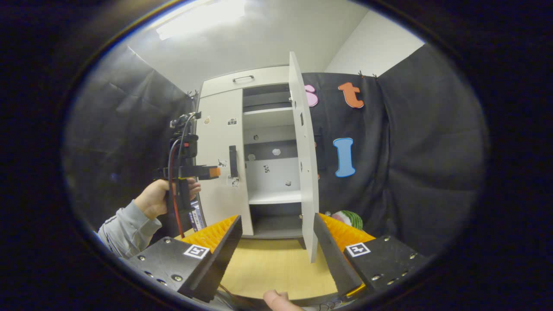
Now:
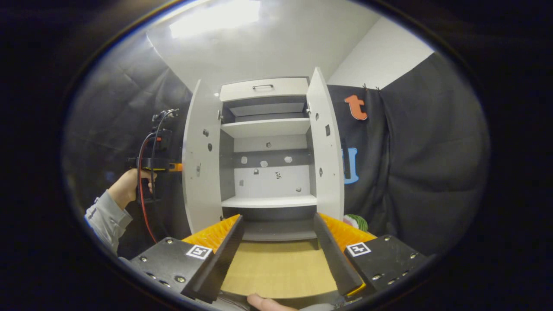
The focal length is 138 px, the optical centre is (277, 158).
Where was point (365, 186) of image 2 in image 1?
[363, 179]
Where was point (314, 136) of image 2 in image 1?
[296, 126]
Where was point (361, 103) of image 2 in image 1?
[356, 90]
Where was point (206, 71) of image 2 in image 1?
[198, 67]
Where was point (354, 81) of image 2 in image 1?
[350, 69]
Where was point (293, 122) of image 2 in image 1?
[274, 113]
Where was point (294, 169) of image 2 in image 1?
[283, 162]
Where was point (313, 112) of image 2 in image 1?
[293, 100]
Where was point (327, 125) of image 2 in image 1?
[301, 113]
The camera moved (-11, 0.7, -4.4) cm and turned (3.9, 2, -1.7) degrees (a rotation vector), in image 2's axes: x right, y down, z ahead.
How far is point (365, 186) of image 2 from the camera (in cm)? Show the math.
Same point in image 1: (363, 179)
Lens distortion: too large to triangulate
Depth by eye ≈ 95.3 cm
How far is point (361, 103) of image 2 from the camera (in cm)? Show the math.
Same point in image 1: (356, 90)
Lens distortion: too large to triangulate
Depth by eye ≈ 98.4 cm
